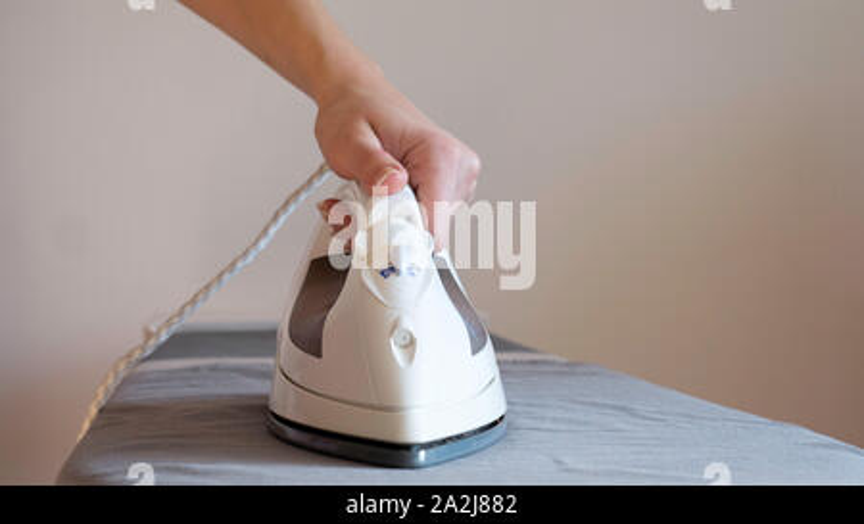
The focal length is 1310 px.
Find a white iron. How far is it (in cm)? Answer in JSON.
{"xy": [384, 348], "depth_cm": 66.0}
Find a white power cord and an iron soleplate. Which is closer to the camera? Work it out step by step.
White power cord: pixel (200, 296), depth ≈ 79.9 cm
Iron soleplate: pixel (386, 448), depth ≈ 64.4 cm
Compare the depths: 64.4 < 79.9
Answer: iron soleplate
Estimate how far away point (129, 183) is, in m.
1.19
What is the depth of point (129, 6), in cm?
118.1
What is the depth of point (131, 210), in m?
1.20
